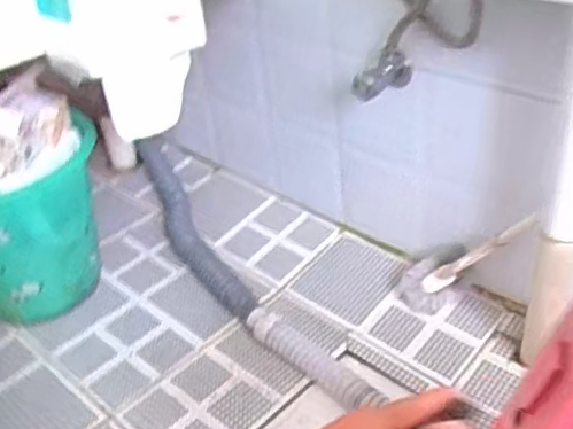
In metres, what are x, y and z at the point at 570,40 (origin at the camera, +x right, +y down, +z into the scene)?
(0.254, -0.156, 0.589)

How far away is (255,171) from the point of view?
1192 mm

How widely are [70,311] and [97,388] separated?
0.153m

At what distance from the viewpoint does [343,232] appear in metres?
1.046

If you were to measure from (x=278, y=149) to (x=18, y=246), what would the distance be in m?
0.428

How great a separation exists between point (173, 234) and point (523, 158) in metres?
0.568

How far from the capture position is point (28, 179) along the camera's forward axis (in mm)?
849

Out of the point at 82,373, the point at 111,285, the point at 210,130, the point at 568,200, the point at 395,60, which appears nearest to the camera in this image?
the point at 568,200

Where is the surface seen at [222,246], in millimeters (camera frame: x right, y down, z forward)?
(-101, 50, 1059)

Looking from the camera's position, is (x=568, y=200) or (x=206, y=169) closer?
(x=568, y=200)

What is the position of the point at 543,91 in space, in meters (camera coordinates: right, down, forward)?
(0.262, -0.126, 0.671)

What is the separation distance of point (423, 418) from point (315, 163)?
0.684 meters

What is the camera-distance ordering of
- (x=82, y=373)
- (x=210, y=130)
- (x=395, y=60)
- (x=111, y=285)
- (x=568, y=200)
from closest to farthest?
1. (x=568, y=200)
2. (x=395, y=60)
3. (x=82, y=373)
4. (x=111, y=285)
5. (x=210, y=130)

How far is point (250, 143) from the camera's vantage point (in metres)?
1.158

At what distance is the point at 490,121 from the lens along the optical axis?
764 millimetres

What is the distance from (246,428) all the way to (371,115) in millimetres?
437

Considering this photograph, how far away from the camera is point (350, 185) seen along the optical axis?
1010 mm

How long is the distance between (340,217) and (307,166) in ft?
0.318

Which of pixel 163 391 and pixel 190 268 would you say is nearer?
pixel 163 391

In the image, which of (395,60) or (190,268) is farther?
(190,268)

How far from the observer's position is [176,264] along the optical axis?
1.046m

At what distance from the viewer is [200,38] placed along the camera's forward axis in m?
0.759

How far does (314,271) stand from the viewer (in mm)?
1003
